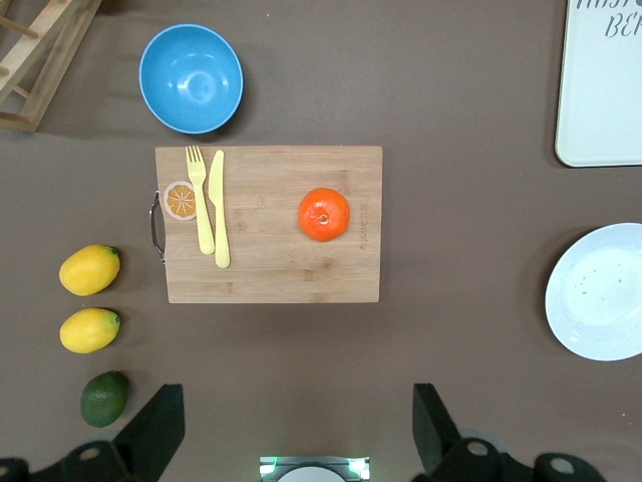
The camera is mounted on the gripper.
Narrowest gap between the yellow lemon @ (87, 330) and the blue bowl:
29.2 cm
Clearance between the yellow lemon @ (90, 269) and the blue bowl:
20.0 cm
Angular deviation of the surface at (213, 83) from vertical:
82 deg
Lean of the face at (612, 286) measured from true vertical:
89 deg
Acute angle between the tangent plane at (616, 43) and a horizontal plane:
1 deg
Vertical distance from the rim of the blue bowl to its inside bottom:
4.2 cm
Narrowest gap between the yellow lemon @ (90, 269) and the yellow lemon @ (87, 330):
2.8 cm
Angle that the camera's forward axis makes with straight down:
11 deg
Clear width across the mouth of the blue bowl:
11.9 cm
